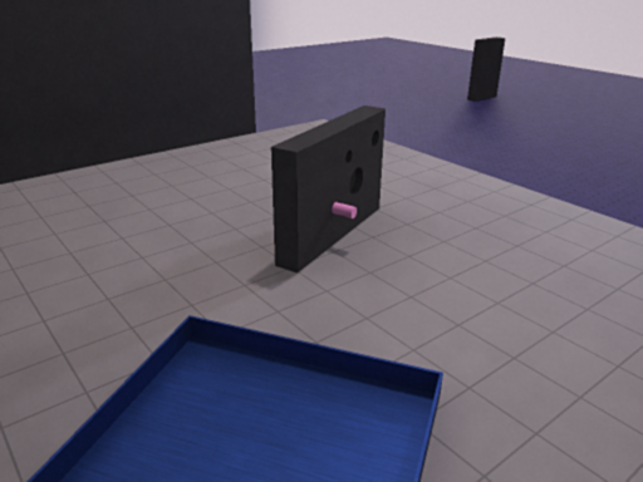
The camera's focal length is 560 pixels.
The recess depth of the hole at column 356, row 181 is 7 mm.
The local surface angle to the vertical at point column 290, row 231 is 0 degrees.
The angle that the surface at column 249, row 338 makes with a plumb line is 0 degrees.
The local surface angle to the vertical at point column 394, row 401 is 90 degrees.
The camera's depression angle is 27 degrees.
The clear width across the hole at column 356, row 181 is 25 mm.
